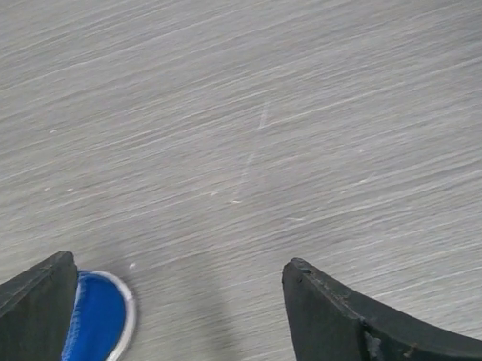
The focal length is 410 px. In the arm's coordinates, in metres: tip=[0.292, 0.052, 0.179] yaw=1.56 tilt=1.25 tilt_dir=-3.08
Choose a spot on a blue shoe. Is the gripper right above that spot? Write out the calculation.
Blue shoe: at (104, 316)
Spot straight below the gripper: (231, 321)
Gap right in the image ≈ -0.076 m
Gap up in the image ≈ -0.001 m
Image right, in the arm's axes = (cos(yaw), sin(yaw)) = (cos(1.56), sin(1.56)) = (0.011, 1.000)
Image up, in the arm's axes = (-sin(yaw), cos(yaw)) = (-1.000, 0.011)
Move = gap right * image right + gap up * image up = -0.076 * (0.011, 1.000) + (-0.001) * (-1.000, 0.011) = (0.000, -0.076) m
Goal = tip + move = (0.292, 0.052) + (0.000, -0.076) = (0.292, -0.024) m
Distance to move = sqrt(0.000^2 + (-0.076)^2) = 0.076 m
Lined up (within 0.02 m)? 0.076 >= 0.02, so no
